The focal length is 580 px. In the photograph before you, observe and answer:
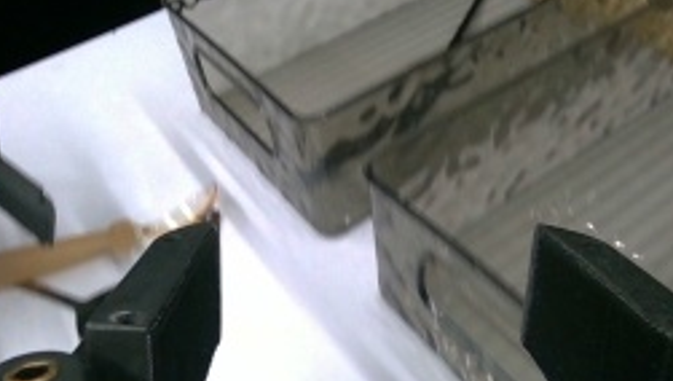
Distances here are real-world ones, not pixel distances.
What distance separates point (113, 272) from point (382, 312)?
0.452 feet

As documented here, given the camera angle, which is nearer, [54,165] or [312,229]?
[312,229]

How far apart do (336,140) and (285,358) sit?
9.6 cm

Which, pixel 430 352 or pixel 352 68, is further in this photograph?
pixel 352 68

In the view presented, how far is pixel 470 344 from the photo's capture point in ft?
0.685

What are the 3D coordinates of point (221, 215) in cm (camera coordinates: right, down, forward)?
(-6.2, 1.4, 31.1)

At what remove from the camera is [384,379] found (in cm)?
23.5

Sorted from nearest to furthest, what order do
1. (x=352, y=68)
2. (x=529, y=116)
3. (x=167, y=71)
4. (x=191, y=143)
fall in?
(x=529, y=116), (x=191, y=143), (x=352, y=68), (x=167, y=71)

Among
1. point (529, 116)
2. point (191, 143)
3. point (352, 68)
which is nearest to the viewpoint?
point (529, 116)

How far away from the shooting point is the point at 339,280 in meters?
0.273

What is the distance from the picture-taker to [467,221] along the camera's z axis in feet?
0.922

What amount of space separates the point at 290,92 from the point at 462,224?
15.5cm

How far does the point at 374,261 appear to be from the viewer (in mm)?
279

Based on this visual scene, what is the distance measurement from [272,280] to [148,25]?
27.9 cm

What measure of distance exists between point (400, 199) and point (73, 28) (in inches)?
18.82

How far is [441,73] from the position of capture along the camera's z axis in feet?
0.868

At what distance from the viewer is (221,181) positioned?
330mm

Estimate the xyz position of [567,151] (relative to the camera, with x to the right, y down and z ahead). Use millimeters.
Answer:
(118, -20, 304)

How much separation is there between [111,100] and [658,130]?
1.108 feet

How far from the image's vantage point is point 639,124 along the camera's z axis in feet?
1.057

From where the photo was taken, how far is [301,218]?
304 millimetres

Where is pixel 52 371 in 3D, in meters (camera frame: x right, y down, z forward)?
(-0.032, 0.020, 0.063)

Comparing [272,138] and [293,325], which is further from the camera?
[272,138]
